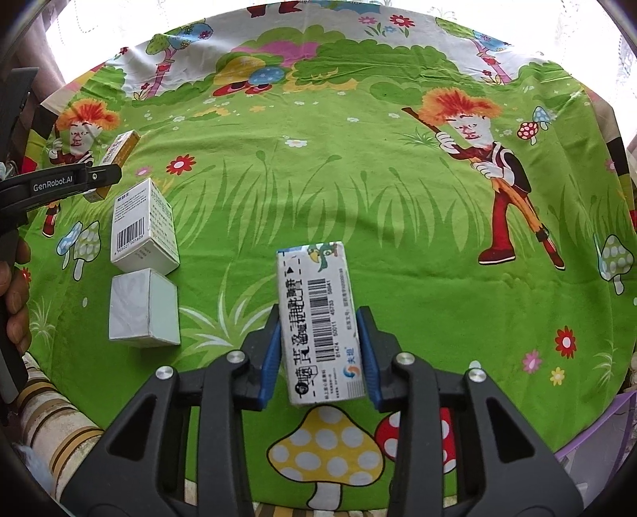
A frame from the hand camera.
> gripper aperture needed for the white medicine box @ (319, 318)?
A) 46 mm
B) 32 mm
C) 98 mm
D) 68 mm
B
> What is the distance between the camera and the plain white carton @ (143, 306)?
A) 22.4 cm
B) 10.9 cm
B
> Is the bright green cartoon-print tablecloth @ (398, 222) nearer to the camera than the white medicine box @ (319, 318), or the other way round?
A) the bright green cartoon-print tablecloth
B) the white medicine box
B
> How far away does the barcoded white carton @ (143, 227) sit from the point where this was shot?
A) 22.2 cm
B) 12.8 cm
B
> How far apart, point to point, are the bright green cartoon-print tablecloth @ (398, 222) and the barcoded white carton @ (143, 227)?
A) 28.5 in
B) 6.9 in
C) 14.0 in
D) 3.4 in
B
